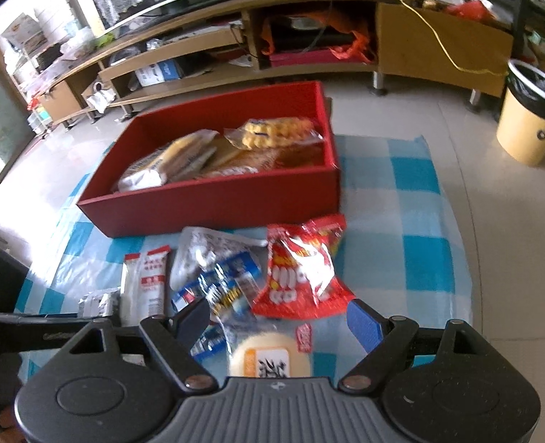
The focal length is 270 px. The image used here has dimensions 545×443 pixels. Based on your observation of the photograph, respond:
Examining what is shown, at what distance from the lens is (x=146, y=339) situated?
74 mm

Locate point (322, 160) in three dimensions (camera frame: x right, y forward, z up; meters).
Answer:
(0.055, 0.288, 0.067)

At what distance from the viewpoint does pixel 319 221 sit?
0.234 m

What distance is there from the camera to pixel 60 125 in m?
1.548

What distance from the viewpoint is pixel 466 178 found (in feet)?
1.855

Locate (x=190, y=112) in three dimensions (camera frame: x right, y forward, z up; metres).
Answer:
(-0.116, 0.352, 0.157)

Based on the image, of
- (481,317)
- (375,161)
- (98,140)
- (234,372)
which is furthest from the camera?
(98,140)

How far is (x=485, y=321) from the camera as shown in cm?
37.1

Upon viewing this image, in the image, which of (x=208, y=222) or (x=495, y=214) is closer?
(x=208, y=222)

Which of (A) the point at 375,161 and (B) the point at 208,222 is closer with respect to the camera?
(B) the point at 208,222

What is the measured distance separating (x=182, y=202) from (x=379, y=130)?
663 millimetres

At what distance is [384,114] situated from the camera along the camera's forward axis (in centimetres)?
75.5

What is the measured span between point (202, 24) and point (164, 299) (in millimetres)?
902

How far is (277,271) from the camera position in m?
0.215

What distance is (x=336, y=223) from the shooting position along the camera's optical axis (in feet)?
0.746

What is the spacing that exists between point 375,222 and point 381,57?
67.0 centimetres

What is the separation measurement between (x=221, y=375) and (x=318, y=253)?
0.129m

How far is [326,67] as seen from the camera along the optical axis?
75.2 centimetres

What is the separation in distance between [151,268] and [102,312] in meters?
0.070

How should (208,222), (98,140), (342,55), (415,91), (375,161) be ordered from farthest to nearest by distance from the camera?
(98,140)
(415,91)
(342,55)
(375,161)
(208,222)

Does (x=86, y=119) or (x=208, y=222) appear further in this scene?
(x=86, y=119)

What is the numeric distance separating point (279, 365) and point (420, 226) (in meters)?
0.184

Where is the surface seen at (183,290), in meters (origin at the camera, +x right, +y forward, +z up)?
(-0.080, 0.228, -0.061)
